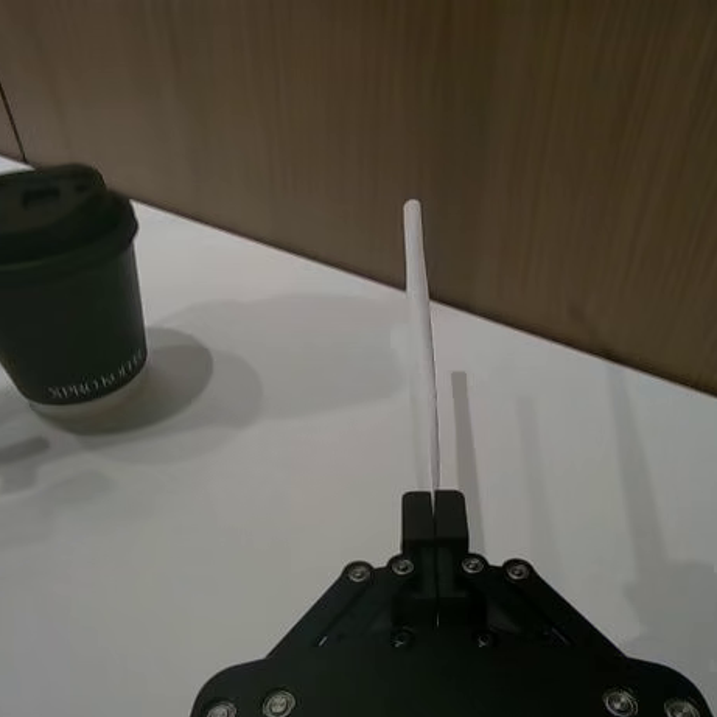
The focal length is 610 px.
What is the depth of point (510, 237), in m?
0.36
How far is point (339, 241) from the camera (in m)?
0.43
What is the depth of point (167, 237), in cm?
47.9
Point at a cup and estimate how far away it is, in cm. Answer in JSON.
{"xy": [33, 248], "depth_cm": 24.9}
